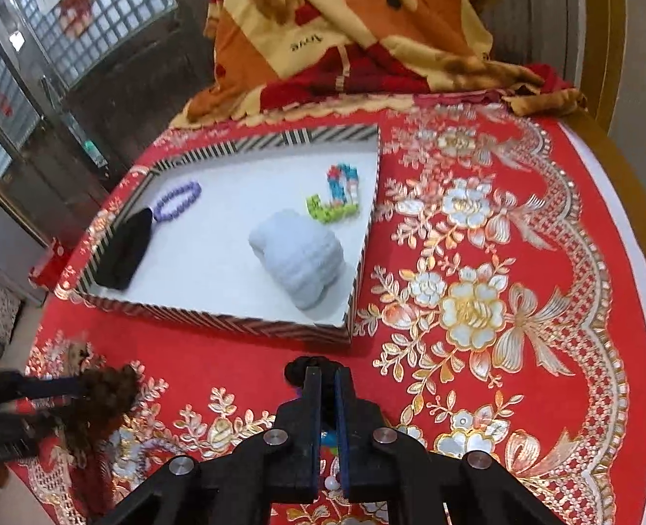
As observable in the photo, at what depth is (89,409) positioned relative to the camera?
0.19 meters

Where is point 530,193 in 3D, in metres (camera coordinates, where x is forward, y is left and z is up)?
(0.244, -0.204, 0.076)

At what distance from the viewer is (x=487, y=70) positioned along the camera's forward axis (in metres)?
0.34

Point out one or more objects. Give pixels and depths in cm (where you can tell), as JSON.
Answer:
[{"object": "folded orange blanket", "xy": [343, 35]}, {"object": "purple bead bracelet", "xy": [177, 201]}, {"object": "striped tray", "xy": [219, 317], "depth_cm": 20.0}, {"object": "coloured block bracelet", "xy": [339, 194]}, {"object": "pale blue fluffy scrunchie", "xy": [301, 258], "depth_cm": 19.9}, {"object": "black pouch", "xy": [126, 256], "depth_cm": 29.5}]

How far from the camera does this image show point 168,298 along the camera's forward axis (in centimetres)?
26.9

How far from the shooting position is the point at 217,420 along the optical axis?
0.19m

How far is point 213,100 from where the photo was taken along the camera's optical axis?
1.748 feet

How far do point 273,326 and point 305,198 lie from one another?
152 mm

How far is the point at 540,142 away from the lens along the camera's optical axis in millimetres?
288

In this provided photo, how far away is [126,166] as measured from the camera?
1071 millimetres

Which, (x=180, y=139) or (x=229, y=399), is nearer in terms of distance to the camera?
(x=229, y=399)

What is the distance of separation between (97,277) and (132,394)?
0.535ft

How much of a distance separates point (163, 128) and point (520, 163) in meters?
1.06

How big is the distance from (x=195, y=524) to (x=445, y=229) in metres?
0.25

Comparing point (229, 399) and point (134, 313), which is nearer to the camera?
point (229, 399)

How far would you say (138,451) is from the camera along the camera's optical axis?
0.18 metres

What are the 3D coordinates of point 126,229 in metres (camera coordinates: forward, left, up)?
(0.311, 0.237, 0.047)

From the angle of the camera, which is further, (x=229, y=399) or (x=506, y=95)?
(x=506, y=95)
